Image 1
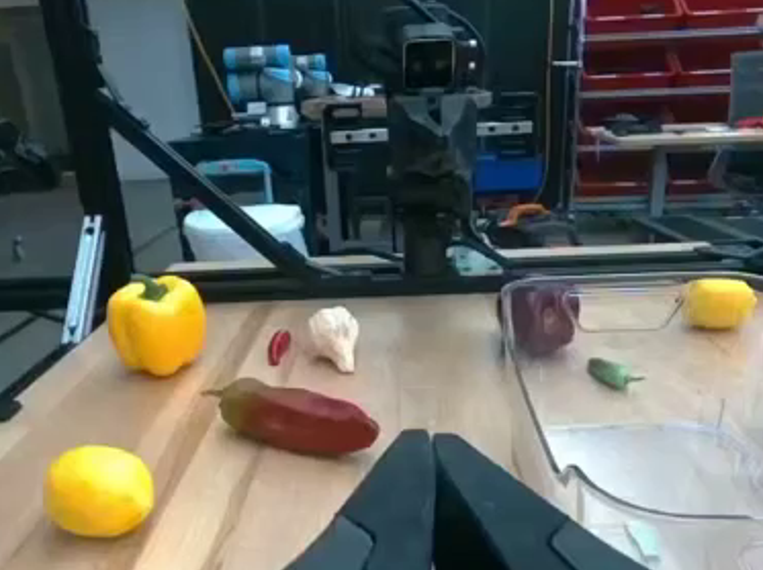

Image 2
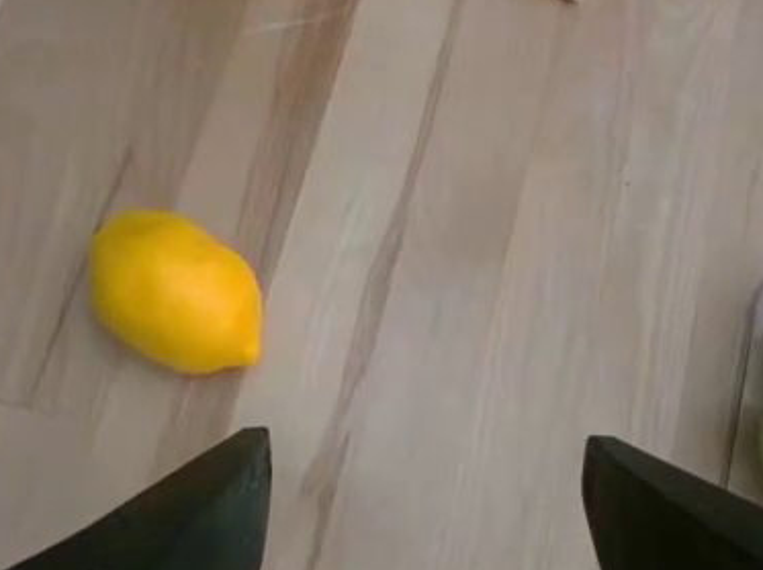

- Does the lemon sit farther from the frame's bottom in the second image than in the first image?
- yes
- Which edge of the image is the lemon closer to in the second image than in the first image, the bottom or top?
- top
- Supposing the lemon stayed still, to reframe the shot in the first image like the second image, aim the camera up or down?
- down
